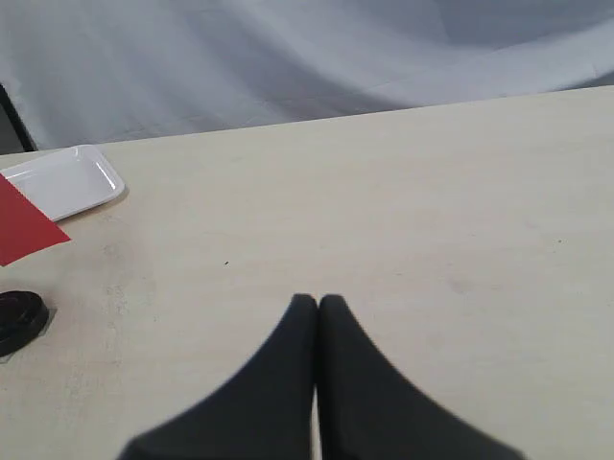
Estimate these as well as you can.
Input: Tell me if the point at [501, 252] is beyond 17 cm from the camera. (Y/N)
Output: Y
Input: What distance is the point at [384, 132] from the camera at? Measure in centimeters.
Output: 62.9
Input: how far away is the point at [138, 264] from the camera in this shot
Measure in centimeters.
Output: 45.7
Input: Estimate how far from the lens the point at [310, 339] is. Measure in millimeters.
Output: 95
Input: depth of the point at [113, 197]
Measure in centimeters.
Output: 56.3
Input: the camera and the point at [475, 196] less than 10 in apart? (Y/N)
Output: N
